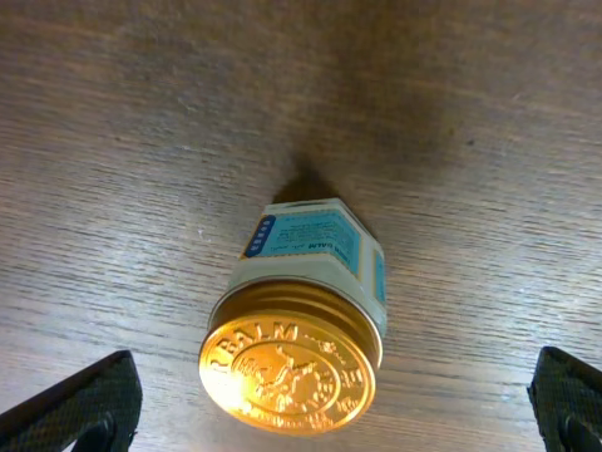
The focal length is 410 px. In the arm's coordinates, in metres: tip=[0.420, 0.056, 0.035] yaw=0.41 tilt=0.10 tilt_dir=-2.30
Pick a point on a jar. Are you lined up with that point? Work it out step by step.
Jar: at (292, 347)
Spot straight below the gripper: (335, 371)
Offset right in the picture ≈ -0.008 m
Offset up in the picture ≈ 0.014 m
Picture right, in the arm's axes = (cos(yaw), sin(yaw)) = (cos(0.41), sin(0.41)) = (0.917, 0.399)
Picture up, in the arm's axes = (-sin(yaw), cos(yaw)) = (-0.399, 0.917)
Move = offset right × picture right + offset up × picture up = -0.008 × (0.917, 0.399) + 0.014 × (-0.399, 0.917) = (-0.013, 0.010) m
New position = tip + move = (0.420, 0.056) + (-0.013, 0.010) = (0.407, 0.066) m
Length of the move = √((-0.013)² + 0.010²) = 0.016 m
Lined up (within 0.02 m)? 0.016 < 0.02, so yes
